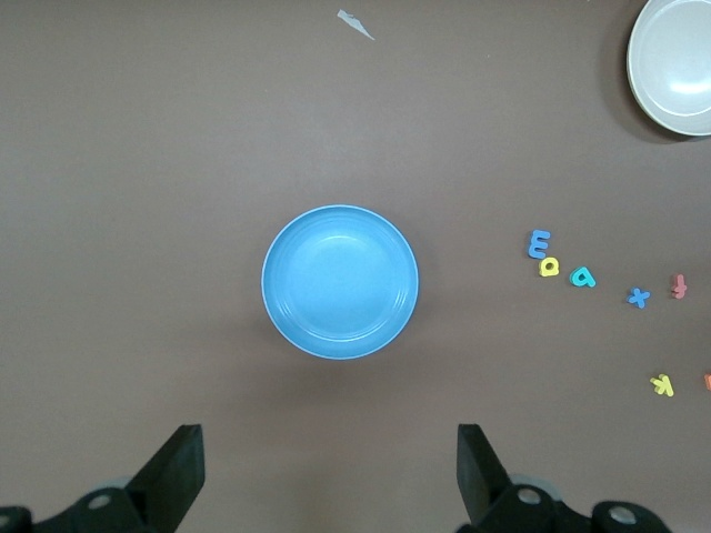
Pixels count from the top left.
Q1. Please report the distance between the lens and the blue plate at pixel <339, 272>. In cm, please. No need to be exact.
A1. About 56 centimetres.

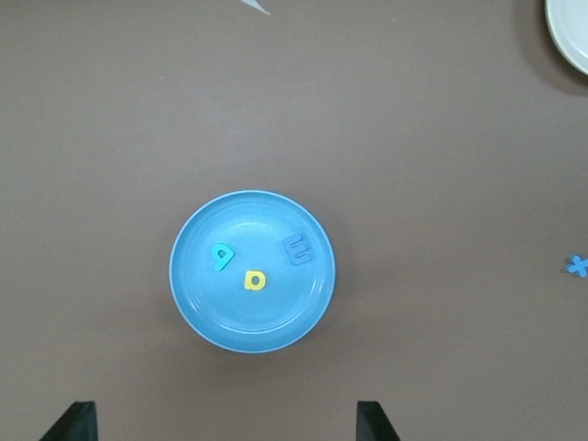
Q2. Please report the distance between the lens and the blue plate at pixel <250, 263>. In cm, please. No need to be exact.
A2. About 54 centimetres.

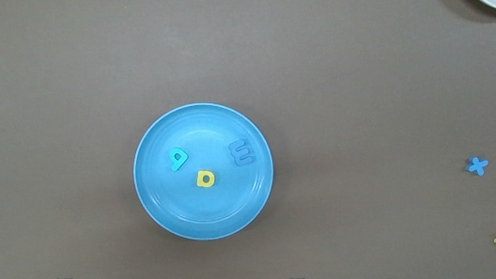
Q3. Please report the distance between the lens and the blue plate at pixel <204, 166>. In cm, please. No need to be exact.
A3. About 53 centimetres.

